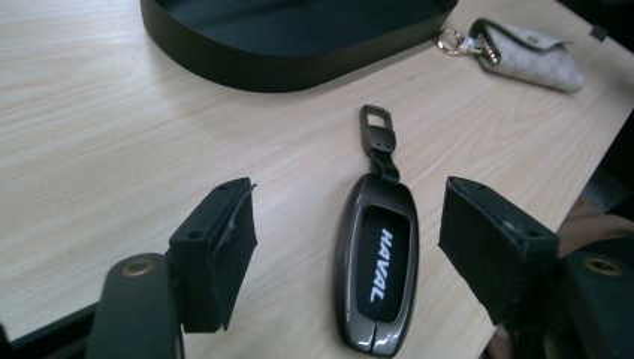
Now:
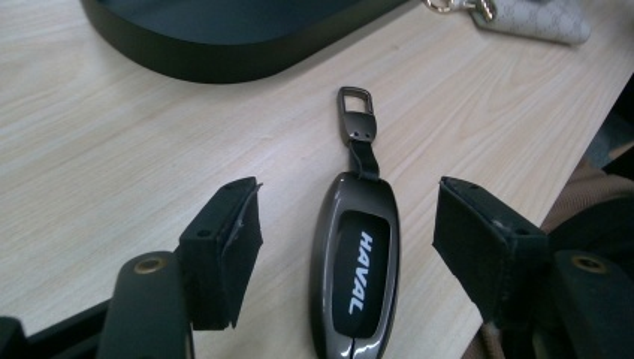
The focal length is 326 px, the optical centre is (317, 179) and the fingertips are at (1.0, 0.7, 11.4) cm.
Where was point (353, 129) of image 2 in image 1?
[375, 140]
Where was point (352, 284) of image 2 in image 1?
[373, 275]
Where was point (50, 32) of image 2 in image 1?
[113, 36]
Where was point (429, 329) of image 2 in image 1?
[445, 329]
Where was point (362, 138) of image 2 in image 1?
[383, 148]
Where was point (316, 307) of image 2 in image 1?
[340, 291]
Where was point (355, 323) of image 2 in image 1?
[376, 310]
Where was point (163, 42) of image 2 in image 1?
[206, 44]
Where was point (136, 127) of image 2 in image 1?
[180, 120]
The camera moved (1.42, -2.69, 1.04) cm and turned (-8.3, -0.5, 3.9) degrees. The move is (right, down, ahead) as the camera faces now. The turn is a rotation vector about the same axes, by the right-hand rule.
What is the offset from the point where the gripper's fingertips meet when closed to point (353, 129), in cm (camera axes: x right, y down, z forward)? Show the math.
In image 1: (375, 140)
Lens distortion: small
With the camera's turn undone = (375, 140) rotated by (8.3, 0.5, -3.9) degrees = (375, 87)
Shift in y = 87 - 129 = -42 px
Pixels from centre = 87 - 179 = -92 px
Depth = (focal length * move down - pixels from centre * move ahead) / shift = (326 * (-2.69) - (-92) * 1.04) / (-42) = (-876.94 - (-95.68)) / (-42) = -781.26 / (-42) = 18.6 cm
Right of the camera = (x - centre x) * depth / focal length = (353 - 317) * 18.6 / 326 = 2.1 cm
Down from the camera = (y - centre y) * depth / focal length = (129 - 179) * 18.6 / 326 = -2.9 cm
From the fingertips = (right, down, depth) - fingertips = (2.1, -2.9, 18.6) - (1.0, 0.7, 11.4) = (1.1, -3.6, 7.2) cm
Between the fingers? no
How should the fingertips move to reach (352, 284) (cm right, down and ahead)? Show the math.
In image 1: (373, 275)
Lens distortion: small
With the camera's turn undone = (373, 275) rotated by (8.3, 0.5, -3.9) degrees = (379, 222)
Shift in y = 222 - 284 = -62 px
Pixels from centre = 222 - 179 = 43 px
Depth = (focal length * move down - pixels from centre * move ahead) / shift = (326 * (-2.69) - 43 * 1.04) / (-62) = (-876.94 - 44.72) / (-62) = -921.66 / (-62) = 14.9 cm
Right of the camera = (x - centre x) * depth / focal length = (352 - 317) * 14.9 / 326 = 1.6 cm
Down from the camera = (y - centre y) * depth / focal length = (284 - 179) * 14.9 / 326 = 4.8 cm
From the fingertips = (right, down, depth) - fingertips = (1.6, 4.8, 14.9) - (1.0, 0.7, 11.4) = (0.6, 4.1, 3.5) cm
Between the fingers? no
